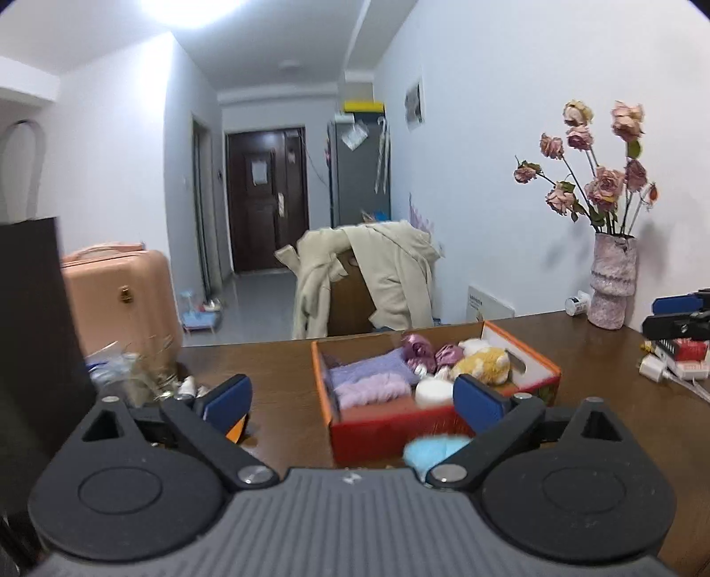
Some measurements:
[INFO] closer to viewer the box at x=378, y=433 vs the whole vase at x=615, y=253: box
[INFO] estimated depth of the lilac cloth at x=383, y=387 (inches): 18
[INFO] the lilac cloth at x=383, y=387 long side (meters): 0.10
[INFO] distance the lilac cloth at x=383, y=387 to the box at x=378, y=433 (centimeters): 10
